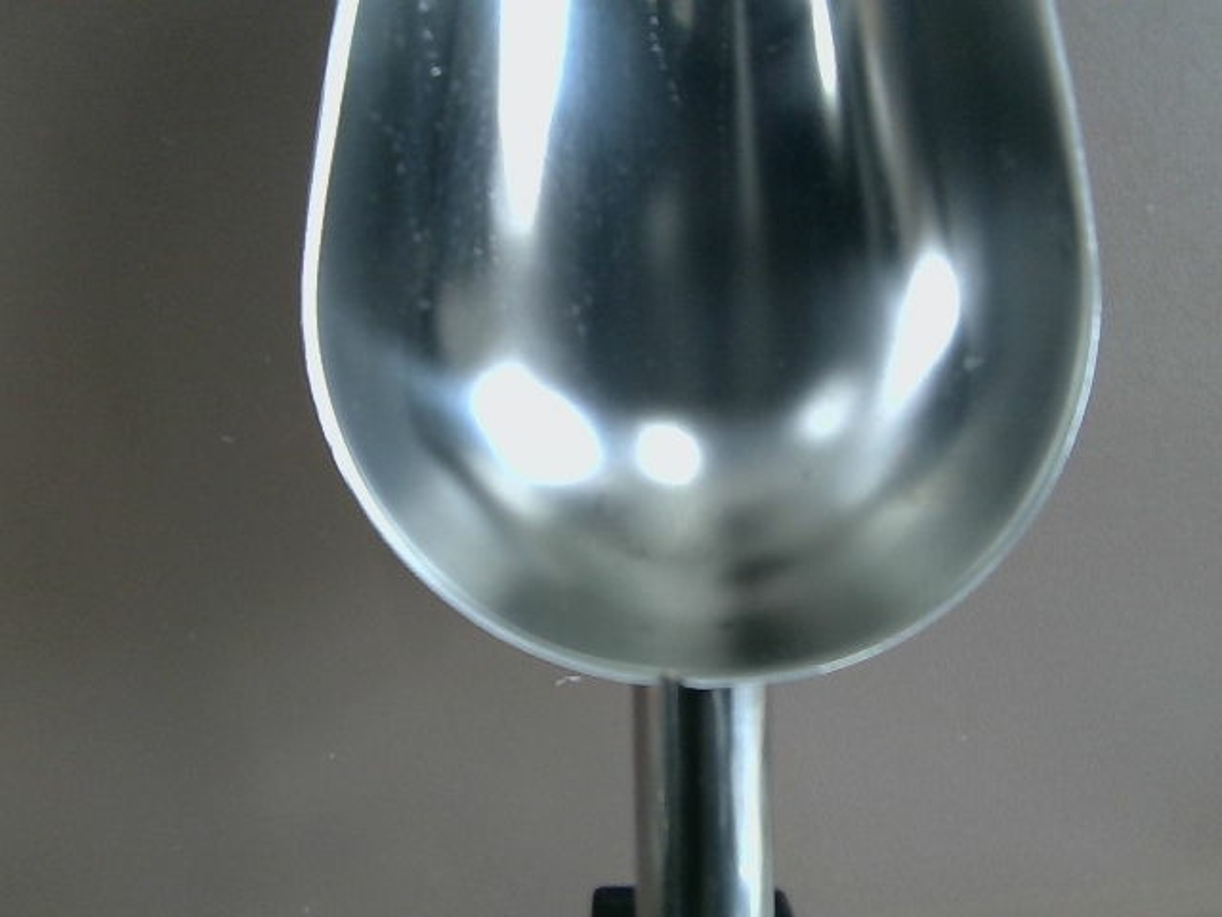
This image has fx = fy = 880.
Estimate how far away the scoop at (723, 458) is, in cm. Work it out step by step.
Physical size: about 11.2 cm
Opposite edges: (337, 458), (1064, 458)
Apparent size = 1064 - 337 = 727 px
Depth = focal length * physical size / apparent size = 880 * 11.2 / 727 = 13.6 cm
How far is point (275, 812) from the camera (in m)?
0.21
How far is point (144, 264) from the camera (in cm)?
17.5
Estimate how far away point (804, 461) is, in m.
0.13
